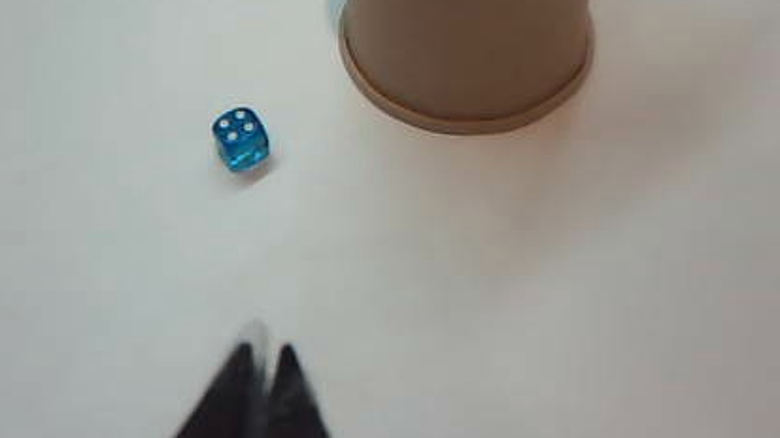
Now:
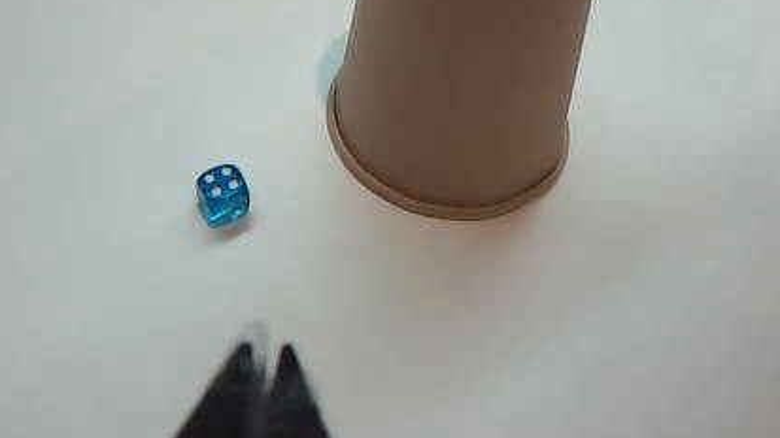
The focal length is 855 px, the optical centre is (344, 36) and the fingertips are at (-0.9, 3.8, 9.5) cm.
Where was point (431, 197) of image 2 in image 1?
[456, 114]
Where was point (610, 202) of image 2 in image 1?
[645, 92]
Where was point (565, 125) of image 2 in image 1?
[587, 18]
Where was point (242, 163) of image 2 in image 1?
[256, 104]
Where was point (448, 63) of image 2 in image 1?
out of view
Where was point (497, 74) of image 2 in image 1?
out of view
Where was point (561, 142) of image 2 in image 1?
[586, 36]
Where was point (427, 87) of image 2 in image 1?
out of view
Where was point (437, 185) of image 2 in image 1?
[460, 102]
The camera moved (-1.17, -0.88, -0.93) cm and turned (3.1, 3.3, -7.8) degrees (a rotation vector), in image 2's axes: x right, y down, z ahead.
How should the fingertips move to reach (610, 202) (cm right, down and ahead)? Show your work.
In image 1: (645, 92)
Lens distortion: small
With the camera's turn undone = (645, 92) rotated by (-3.1, -3.3, 7.8) degrees = (579, 174)
Parallax in x = 579 - 610 = -31 px
Pixels from centre = 579 - 344 = 235 px
Depth = (focal length * move right - pixels from centre * move ahead) / parallax = (855 * (-1.17) - 235 * (-0.93)) / (-31) = (-1000.35 - (-218.55)) / (-31) = -781.8 / (-31) = 25.2 cm
Right of the camera = (x - centre x) * depth / focal length = (610 - 344) * 25.2 / 855 = 7.8 cm
Down from the camera = (y - centre y) * depth / focal length = (202 - 36) * 25.2 / 855 = 4.9 cm
Offset = (right, down, depth) - fingertips = (7.8, 4.9, 25.2) - (-0.9, 3.8, 9.5) = (8.7, 1.1, 15.7) cm
Is that point where the fingertips would close? no
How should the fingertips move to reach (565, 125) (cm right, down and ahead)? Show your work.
In image 1: (587, 18)
Lens distortion: small
With the camera's turn undone = (587, 18) rotated by (-3.1, -3.3, 7.8) degrees = (532, 93)
Parallax in x = 532 - 565 = -33 px
Pixels from centre = 532 - 344 = 188 px
Depth = (focal length * move right - pixels from centre * move ahead) / parallax = (855 * (-1.17) - 188 * (-0.93)) / (-33) = (-1000.35 - (-174.84)) / (-33) = -825.51 / (-33) = 25.0 cm
Right of the camera = (x - centre x) * depth / focal length = (565 - 344) * 25.0 / 855 = 6.5 cm
Down from the camera = (y - centre y) * depth / focal length = (125 - 36) * 25.0 / 855 = 2.6 cm
Offset = (right, down, depth) - fingertips = (6.5, 2.6, 25.0) - (-0.9, 3.8, 9.5) = (7.4, -1.2, 15.5) cm
Is that point where the fingertips would close? no
